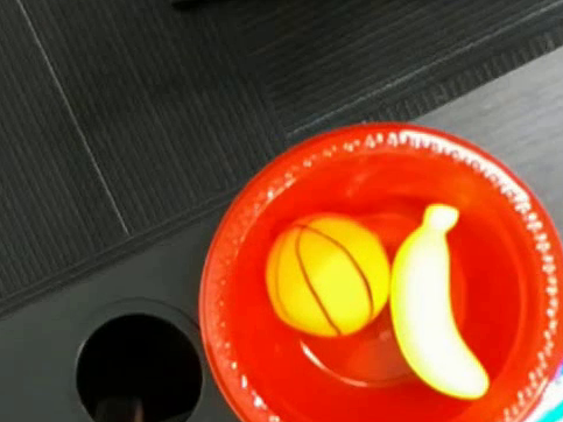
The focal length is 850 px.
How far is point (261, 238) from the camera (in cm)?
41.9
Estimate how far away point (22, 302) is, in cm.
124.2
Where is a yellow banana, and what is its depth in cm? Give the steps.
Position in the image: (447, 366)
Opposite edges: (418, 227), (448, 394)
Apparent size = sqrt((448 - 418)**2 + (394 - 227)**2) = 170 px
Real size ~ 8.2 cm
Depth = focal length * real size / apparent size = 850 * 8.2 / 170 = 41.0 cm
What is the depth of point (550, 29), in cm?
109.8
